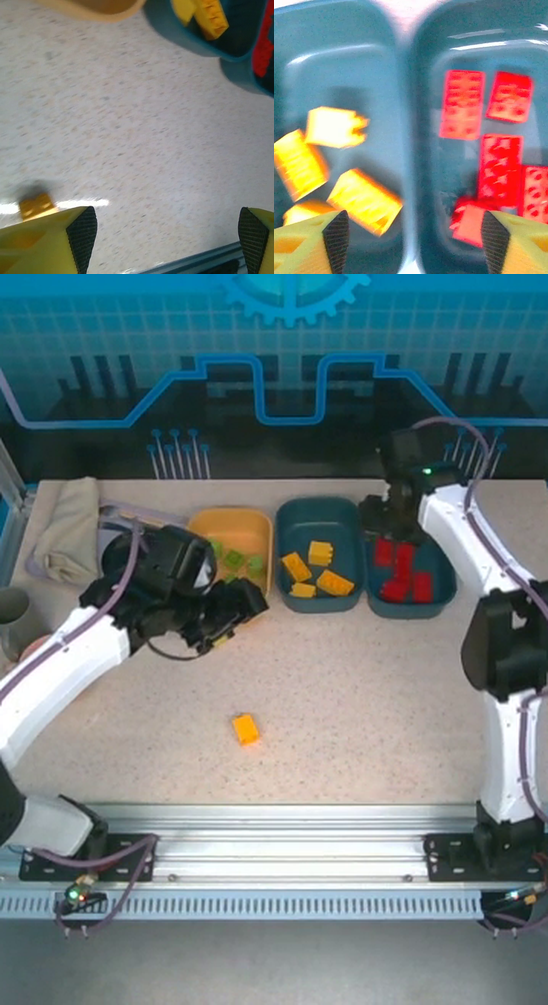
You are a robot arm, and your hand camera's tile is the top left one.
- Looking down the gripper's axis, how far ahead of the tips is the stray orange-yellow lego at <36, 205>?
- about 9.5 centimeters
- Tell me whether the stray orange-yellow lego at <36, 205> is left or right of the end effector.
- left
